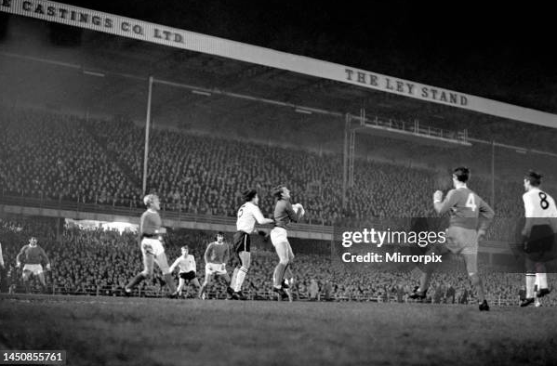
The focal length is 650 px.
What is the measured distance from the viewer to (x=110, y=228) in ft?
92.3

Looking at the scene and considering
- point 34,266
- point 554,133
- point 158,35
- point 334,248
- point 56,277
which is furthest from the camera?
point 554,133

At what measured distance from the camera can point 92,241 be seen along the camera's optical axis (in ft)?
84.6

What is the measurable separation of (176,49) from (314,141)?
14881mm

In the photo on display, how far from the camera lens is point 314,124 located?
40899mm

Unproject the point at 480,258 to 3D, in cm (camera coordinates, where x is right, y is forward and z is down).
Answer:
(1194, 3832, 449)

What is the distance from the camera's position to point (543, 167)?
4683 cm

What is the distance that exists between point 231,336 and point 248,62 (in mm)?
26949

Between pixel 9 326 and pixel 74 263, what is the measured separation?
56.9ft

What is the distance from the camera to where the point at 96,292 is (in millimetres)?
20265

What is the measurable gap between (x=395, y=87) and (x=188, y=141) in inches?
460

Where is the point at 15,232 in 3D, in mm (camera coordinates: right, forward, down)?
(-10302, 25383, 1947)

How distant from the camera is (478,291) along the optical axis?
30.0ft

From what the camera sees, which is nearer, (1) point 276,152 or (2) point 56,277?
(2) point 56,277

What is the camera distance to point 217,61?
1238 inches

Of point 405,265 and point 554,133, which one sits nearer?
point 405,265

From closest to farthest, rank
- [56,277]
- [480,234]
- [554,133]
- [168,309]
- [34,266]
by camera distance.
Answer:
[168,309], [480,234], [34,266], [56,277], [554,133]

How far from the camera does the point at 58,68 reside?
31.5 metres

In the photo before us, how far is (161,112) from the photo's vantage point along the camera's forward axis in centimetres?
3773

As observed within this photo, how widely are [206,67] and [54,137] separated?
807 centimetres

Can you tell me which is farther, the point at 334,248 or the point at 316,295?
the point at 334,248

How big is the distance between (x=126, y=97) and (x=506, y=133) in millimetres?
24936

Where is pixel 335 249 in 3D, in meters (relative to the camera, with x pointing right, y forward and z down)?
(2.99, 34.09, 3.50)
